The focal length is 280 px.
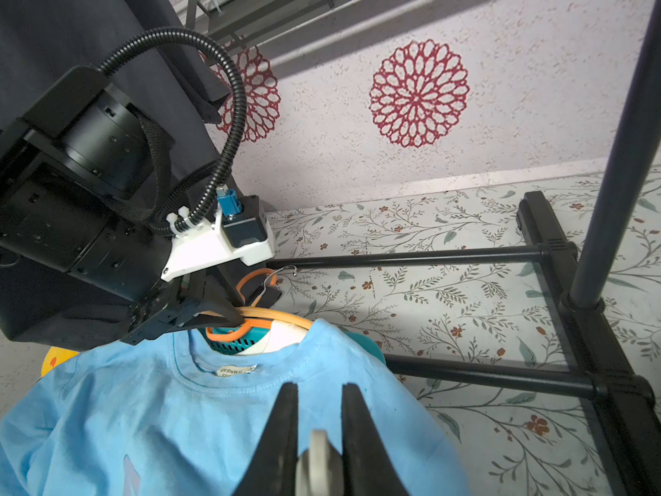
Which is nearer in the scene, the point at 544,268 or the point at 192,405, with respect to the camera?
the point at 192,405

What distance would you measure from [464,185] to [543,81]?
0.616ft

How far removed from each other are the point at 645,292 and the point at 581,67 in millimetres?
325

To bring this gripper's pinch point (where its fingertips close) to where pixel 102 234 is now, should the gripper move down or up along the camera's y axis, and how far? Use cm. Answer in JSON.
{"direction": "up", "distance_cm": 5.8}

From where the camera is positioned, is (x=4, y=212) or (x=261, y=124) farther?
(x=261, y=124)

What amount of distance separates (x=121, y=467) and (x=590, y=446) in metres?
0.38

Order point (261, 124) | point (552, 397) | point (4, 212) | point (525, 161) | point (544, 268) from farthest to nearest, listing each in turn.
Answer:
point (261, 124), point (525, 161), point (544, 268), point (552, 397), point (4, 212)

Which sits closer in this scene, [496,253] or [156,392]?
[156,392]

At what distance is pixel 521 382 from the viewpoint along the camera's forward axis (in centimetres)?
26.1

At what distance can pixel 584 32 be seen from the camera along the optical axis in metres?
0.41

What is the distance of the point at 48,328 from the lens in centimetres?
32.8

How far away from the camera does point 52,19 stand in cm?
30.1

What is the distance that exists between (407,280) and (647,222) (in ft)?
1.01

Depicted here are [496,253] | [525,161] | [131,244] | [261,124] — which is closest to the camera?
[131,244]

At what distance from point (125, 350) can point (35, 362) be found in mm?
489

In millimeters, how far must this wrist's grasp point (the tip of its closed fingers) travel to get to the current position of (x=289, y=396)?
24

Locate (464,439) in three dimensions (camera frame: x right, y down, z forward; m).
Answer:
(0.126, 0.169, 0.269)

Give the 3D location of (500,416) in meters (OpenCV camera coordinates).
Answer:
(0.163, 0.150, 0.274)

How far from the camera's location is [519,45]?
0.43 m

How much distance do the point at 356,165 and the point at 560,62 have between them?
364mm

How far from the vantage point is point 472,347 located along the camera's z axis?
12.89 inches

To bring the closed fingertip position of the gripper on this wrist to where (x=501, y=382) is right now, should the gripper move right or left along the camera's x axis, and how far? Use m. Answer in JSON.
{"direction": "right", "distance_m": 0.163}

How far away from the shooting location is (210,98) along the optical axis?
17.71 inches

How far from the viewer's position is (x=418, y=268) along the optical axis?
43.9 centimetres

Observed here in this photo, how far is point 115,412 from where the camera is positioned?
0.25m

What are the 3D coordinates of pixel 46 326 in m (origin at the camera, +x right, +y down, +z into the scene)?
(-0.348, 0.089, 0.328)

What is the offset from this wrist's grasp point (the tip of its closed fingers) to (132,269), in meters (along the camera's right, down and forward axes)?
(-0.150, -0.034, 0.113)
